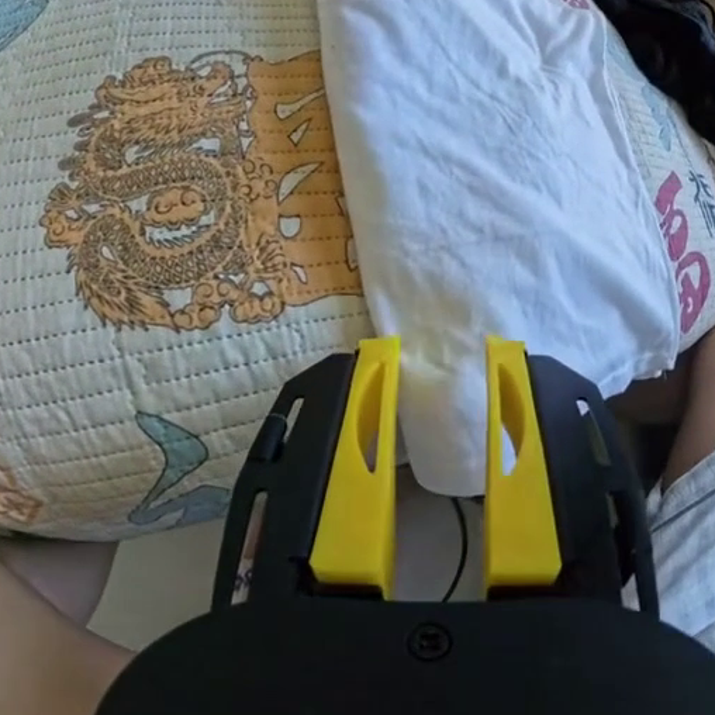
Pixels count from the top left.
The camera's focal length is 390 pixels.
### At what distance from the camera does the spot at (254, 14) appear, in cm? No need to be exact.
18

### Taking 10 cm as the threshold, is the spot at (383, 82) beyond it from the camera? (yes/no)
yes

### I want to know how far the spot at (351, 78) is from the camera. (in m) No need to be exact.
0.18

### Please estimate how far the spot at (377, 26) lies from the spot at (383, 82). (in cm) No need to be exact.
4

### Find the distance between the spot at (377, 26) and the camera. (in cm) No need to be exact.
18

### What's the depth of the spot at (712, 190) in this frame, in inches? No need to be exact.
12

